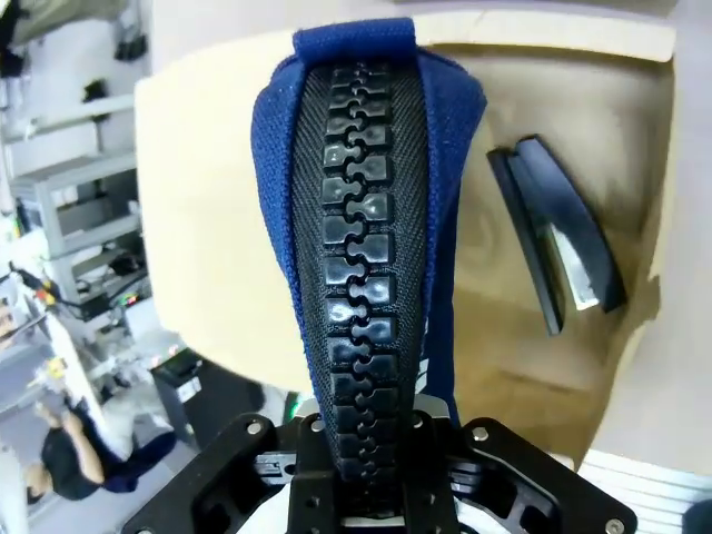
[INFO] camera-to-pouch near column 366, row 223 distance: 0.070 m
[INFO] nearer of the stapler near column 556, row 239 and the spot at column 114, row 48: The stapler near column 556, row 239
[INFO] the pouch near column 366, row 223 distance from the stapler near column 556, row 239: 0.189 m
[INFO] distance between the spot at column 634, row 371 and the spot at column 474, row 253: 0.148 m
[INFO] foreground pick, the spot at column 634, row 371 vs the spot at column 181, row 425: The spot at column 634, row 371
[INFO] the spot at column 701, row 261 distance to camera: 0.187 m
